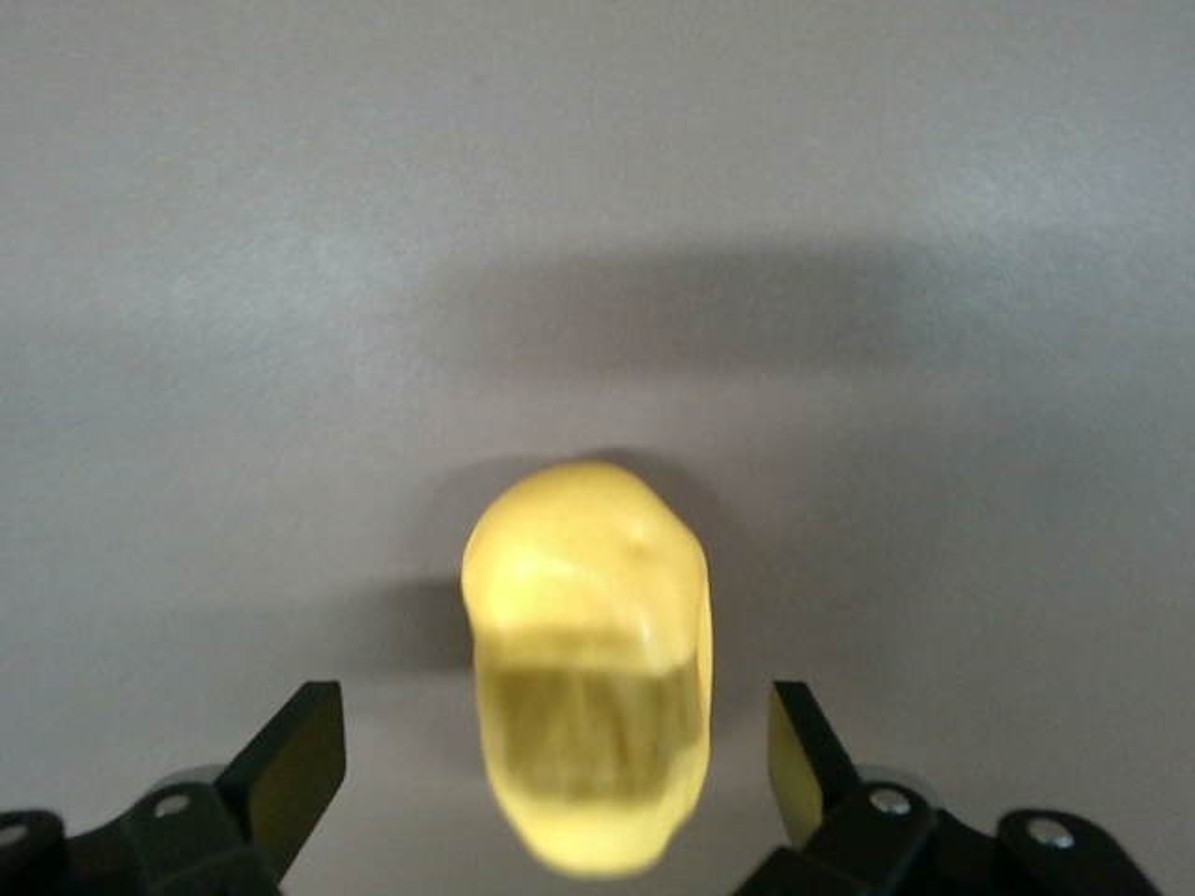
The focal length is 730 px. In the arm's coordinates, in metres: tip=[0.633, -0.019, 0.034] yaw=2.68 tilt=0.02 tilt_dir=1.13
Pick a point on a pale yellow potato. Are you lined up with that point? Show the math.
Pale yellow potato: pixel (583, 574)
Spot straight below the gripper: (557, 729)
Offset right in the picture ≈ 0.006 m
Offset up in the picture ≈ 0.039 m
Picture right, in the arm's axes = (cos(yaw), sin(yaw)) = (cos(2.68), sin(2.68)) = (-0.895, 0.445)
Picture up, in the arm's axes = (-sin(yaw), cos(yaw)) = (-0.445, -0.895)
Move = offset right × picture right + offset up × picture up = 0.006 × (-0.895, 0.445) + 0.039 × (-0.445, -0.895) = (-0.023, -0.032) m
Goal = tip + move = (0.633, -0.019) + (-0.023, -0.032) = (0.610, -0.051) m
Length of the move = √((-0.023)² + (-0.032)²) = 0.039 m
Lined up (within 0.02 m)? 0.039 ≥ 0.02, so no
